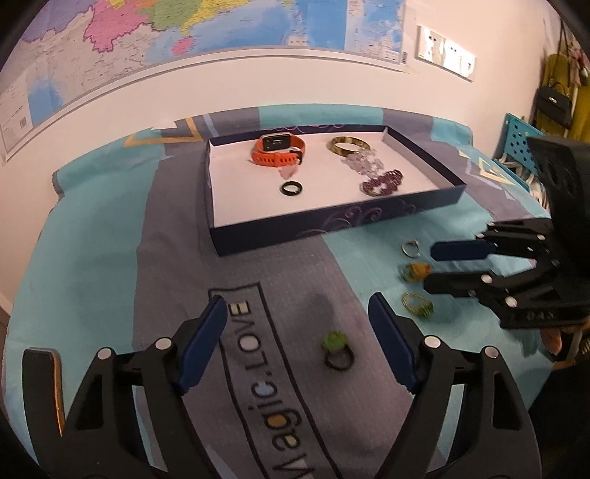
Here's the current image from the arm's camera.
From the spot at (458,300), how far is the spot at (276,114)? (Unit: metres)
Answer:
0.369 m.
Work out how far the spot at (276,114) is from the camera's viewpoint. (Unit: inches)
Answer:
13.6 in.
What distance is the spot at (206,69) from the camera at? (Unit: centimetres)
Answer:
26.7 cm.
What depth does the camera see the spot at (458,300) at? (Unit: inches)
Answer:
6.0 in.
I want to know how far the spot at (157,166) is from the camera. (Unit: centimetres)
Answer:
27.9 cm.
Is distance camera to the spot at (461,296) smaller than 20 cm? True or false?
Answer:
True.
